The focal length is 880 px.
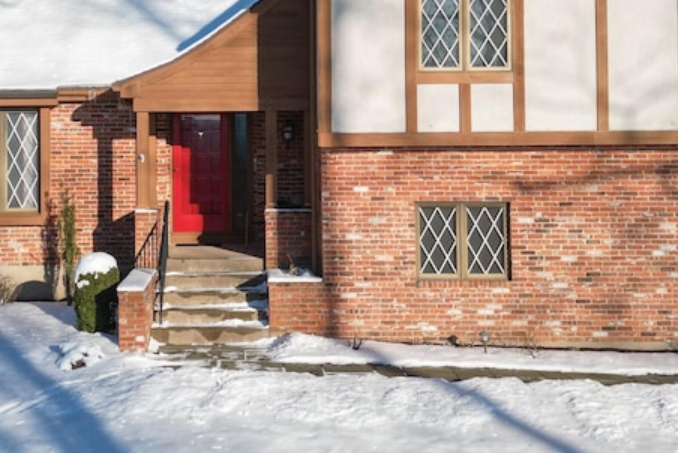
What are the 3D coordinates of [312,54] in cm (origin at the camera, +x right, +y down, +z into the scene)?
(-33, -215, 1076)

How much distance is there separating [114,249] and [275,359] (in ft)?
12.7

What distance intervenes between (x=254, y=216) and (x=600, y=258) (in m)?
5.05

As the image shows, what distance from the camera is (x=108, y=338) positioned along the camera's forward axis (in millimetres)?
10135

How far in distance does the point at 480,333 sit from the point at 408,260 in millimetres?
1195

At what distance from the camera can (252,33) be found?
36.2 feet

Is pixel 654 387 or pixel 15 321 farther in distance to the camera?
pixel 15 321

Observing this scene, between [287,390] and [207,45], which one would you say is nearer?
[287,390]

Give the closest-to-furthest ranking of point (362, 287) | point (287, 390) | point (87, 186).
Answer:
point (287, 390)
point (362, 287)
point (87, 186)

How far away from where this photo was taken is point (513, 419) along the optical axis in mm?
8177

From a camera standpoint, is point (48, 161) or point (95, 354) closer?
point (95, 354)

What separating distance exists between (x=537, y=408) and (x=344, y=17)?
472 cm

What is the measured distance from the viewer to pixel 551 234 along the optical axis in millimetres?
10375

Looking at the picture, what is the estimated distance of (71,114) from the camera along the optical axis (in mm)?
12108

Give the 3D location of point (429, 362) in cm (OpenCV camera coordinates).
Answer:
(96, 143, 975)

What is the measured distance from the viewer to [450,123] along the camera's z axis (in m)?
10.1

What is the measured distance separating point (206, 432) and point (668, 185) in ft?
19.7

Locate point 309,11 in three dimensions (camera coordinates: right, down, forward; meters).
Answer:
(-0.37, -2.72, 10.83)

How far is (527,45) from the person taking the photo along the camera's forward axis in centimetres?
1004

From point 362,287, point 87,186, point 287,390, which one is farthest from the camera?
point 87,186

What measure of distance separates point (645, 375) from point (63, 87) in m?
8.10

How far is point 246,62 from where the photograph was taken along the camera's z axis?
36.3ft

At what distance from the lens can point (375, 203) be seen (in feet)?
33.8
